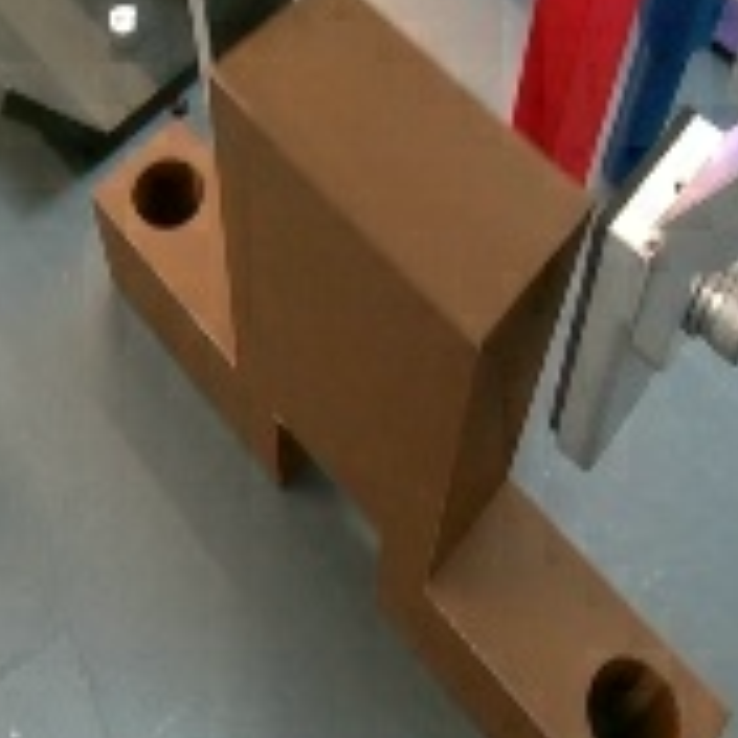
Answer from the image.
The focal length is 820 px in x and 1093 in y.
How much distance separates the camera from the point at (18, 531)? (in cm)
=> 21.0cm.
Check whether the distance from the camera to the point at (578, 170) is below 27cm. Write 1 for yes and 0 for no.
=> 1
Along the viewing direction, how far away is the point at (269, 693)? (in cm)
=> 19.6cm.
how far away is the point at (384, 688) from the camera in this shot
(in cm)
=> 19.8cm.
